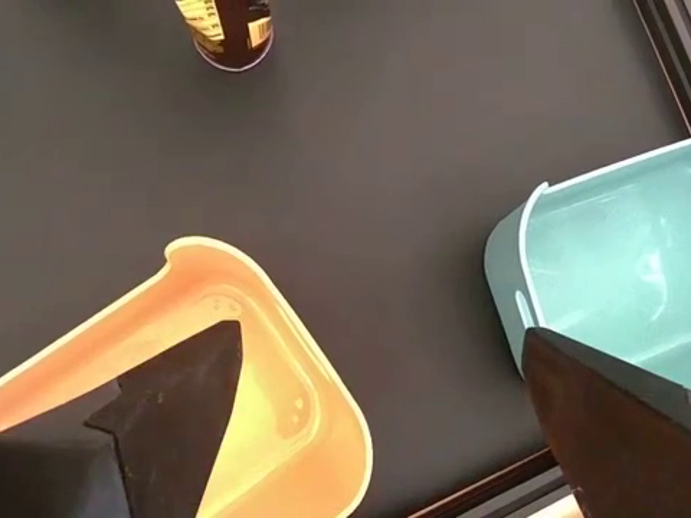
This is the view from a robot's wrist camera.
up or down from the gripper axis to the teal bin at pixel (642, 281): down
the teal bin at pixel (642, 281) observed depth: 31 cm
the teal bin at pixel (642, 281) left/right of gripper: right
